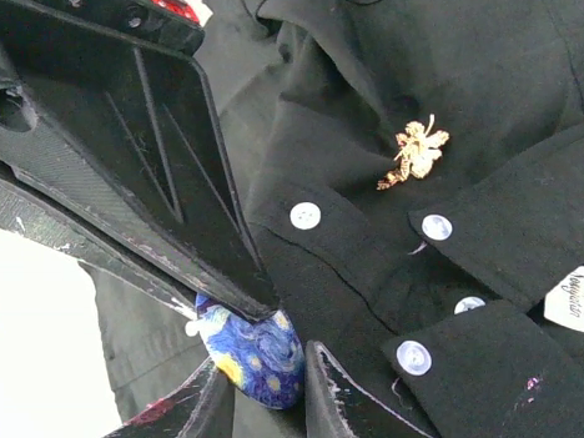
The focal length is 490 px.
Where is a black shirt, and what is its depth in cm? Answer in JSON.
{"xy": [398, 65], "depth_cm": 26.5}
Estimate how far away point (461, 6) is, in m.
0.241
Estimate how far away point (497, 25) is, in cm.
23.0
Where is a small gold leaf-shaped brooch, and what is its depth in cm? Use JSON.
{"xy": [421, 144], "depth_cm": 25.5}
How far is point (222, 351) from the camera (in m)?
0.127
